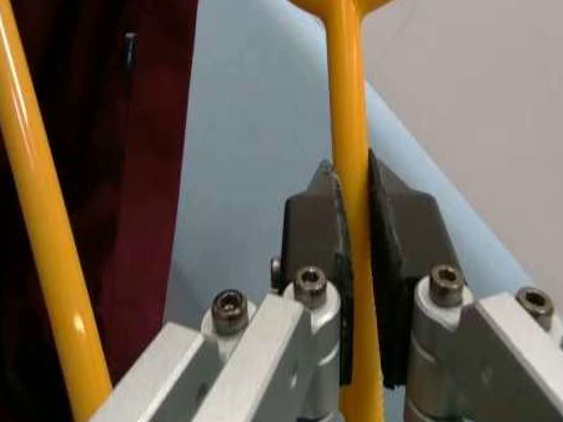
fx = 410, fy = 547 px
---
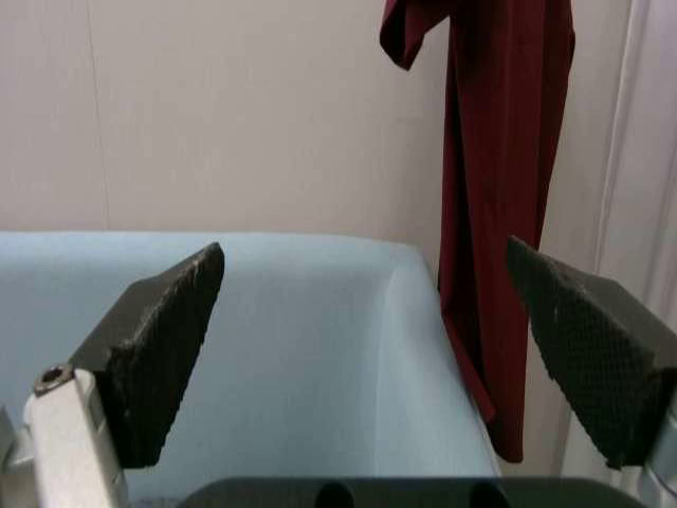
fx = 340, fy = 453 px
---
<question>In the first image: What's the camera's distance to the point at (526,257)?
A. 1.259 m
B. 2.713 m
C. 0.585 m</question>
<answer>C</answer>
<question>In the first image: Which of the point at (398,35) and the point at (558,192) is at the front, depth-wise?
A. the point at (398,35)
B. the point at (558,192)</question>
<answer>B</answer>
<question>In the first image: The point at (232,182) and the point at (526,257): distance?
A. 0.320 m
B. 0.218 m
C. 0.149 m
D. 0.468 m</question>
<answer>D</answer>
